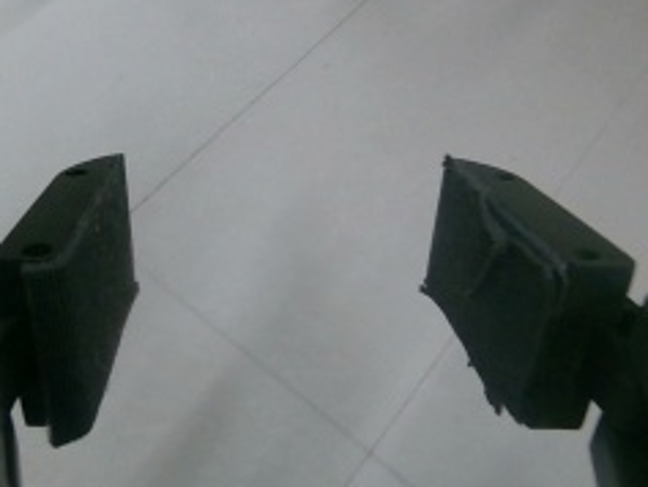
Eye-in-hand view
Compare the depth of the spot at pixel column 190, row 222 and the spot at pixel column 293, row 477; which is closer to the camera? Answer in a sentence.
That's the spot at pixel column 293, row 477.
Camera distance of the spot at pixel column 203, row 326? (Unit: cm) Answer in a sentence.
It's 17.2 cm away.
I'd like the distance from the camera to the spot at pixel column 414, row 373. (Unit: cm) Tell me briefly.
Roughly 17.5 cm from the viewpoint.
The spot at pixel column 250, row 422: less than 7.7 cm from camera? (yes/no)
no
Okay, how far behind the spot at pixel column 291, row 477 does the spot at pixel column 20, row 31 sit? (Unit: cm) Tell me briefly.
Roughly 5.8 cm farther from the camera.
